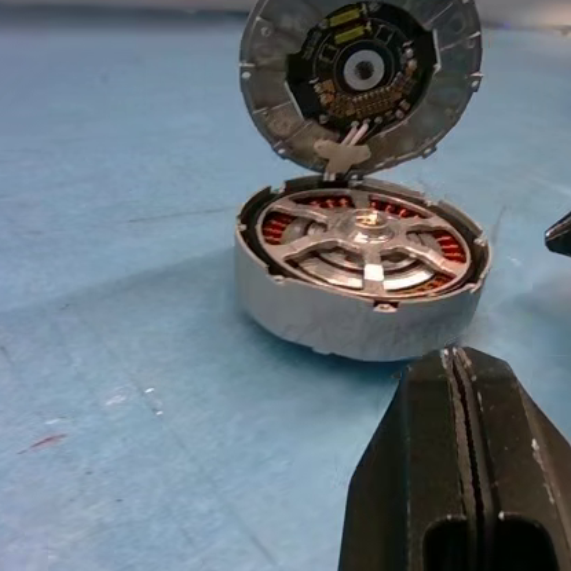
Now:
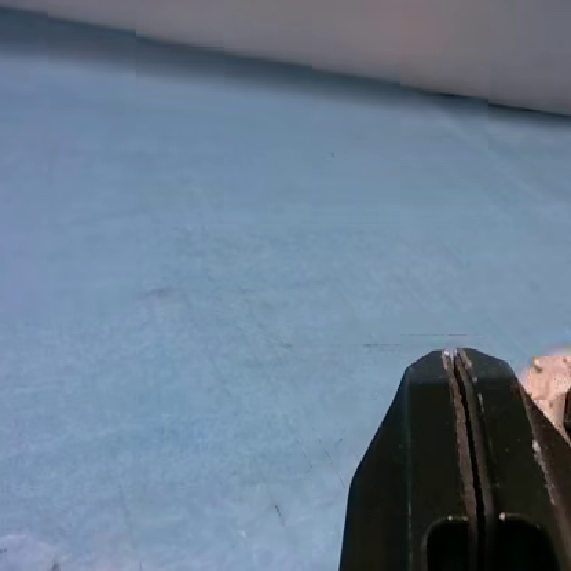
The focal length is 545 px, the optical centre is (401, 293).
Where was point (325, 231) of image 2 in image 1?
[100, 140]
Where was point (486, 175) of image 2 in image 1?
hidden
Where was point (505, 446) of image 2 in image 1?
on the gripper
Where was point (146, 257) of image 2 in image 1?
out of view
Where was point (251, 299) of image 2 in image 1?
[1, 201]
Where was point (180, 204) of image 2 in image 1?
out of view
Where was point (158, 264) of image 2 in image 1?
out of view
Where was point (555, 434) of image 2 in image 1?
on the gripper
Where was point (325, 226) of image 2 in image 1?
[100, 135]
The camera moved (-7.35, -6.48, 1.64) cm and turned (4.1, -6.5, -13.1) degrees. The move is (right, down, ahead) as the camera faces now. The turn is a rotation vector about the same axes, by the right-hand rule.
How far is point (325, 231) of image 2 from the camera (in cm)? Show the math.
Same point in image 1: (100, 140)
Lens distortion: small
Corrected for the turn = (100, 140) rotated by (-4.1, 6.5, 13.1) degrees = (215, 135)
Parallax in x = 215 - 325 = -110 px
Pixels from centre = 215 - 401 = -186 px
Depth = (focal length * move right - pixels from centre * move ahead) / parallax = (545 * (-7.35) - (-186) * 1.64) / (-110) = (-4005.75 - (-305.04)) / (-110) = -3700.71 / (-110) = 33.6 cm
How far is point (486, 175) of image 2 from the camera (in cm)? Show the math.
Same point in image 1: hidden, so can't triangulate
Depth: about 47.9 cm
